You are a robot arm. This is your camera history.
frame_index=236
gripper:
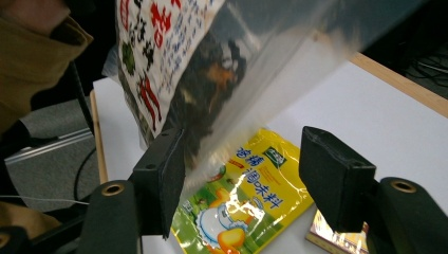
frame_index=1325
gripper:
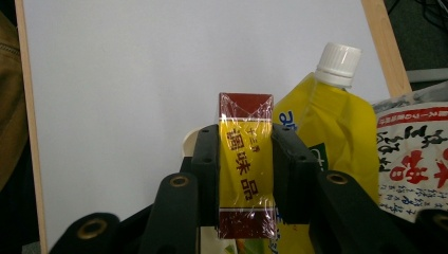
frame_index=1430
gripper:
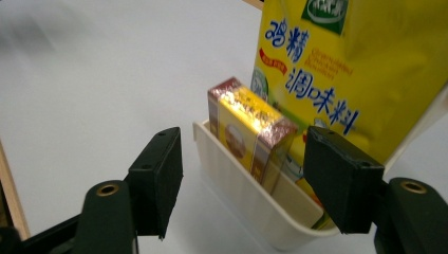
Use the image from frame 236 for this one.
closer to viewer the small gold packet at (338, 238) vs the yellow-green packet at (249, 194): small gold packet
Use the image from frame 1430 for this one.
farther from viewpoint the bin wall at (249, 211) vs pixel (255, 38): pixel (255, 38)
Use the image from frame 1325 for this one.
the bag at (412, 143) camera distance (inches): 7.0
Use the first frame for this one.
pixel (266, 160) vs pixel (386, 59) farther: pixel (386, 59)
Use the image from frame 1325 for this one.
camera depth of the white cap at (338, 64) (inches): 4.8
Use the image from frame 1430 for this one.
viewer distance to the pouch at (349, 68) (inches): 4.9
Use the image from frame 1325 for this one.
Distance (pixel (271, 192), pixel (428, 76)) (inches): 66.4
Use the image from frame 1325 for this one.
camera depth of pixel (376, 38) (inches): 16.0
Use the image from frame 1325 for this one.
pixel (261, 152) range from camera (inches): 3.7
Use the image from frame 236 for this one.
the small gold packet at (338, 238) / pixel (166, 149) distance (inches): 9.2
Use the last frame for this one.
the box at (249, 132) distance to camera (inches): 5.9
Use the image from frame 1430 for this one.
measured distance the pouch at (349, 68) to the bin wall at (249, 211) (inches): 5.3
